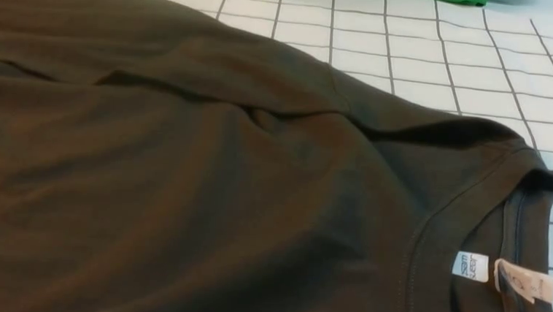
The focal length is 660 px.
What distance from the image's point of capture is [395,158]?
0.403 metres

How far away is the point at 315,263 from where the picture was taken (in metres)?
0.315

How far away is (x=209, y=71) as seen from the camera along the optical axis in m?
0.459

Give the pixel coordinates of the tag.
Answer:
(470, 266)

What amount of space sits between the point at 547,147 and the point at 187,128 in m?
0.236

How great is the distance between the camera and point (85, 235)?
0.327m

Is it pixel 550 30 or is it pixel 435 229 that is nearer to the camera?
pixel 435 229

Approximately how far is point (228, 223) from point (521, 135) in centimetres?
22.2

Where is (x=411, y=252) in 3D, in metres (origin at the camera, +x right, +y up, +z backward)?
(0.068, -0.049, -0.328)

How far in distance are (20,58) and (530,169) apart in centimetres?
33.1

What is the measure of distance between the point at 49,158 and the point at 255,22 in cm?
23.1

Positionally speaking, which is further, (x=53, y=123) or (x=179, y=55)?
(x=179, y=55)

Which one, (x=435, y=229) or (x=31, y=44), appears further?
(x=31, y=44)

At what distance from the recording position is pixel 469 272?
1.061 ft

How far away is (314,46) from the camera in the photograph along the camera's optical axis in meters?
0.523

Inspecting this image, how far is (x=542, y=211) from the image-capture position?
0.369 metres

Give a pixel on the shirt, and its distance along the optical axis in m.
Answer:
(133, 180), 0.365 m

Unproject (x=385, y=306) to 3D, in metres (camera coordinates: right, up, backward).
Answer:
(0.050, -0.069, -0.298)

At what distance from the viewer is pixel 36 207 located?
0.341 metres
